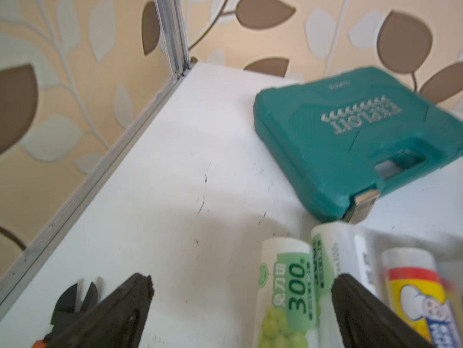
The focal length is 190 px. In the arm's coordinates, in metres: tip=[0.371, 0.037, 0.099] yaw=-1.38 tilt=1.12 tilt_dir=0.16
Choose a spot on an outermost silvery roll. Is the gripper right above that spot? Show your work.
Outermost silvery roll: at (286, 271)
Spot straight below the gripper: (234, 305)
Error right in the picture ≈ 0.040 m
Error up in the picture ≈ 0.019 m
Picture right, in the arm's axes = (cos(yaw), sin(yaw)) = (cos(-1.38), sin(-1.38)) = (0.190, -0.982)
Picture up, in the arm's axes = (-sin(yaw), cos(yaw)) = (0.982, 0.190)
Move = error right × picture right + error up × picture up = 0.040 × (0.190, -0.982) + 0.019 × (0.982, 0.190) = (0.026, -0.036) m
Target = tip + move = (0.371, 0.037) + (0.026, -0.036) = (0.397, 0.001) m
Distance to move = √(0.026² + (-0.036)²) = 0.044 m
Lined up (within 0.02 m)? 0.044 ≥ 0.02, so no
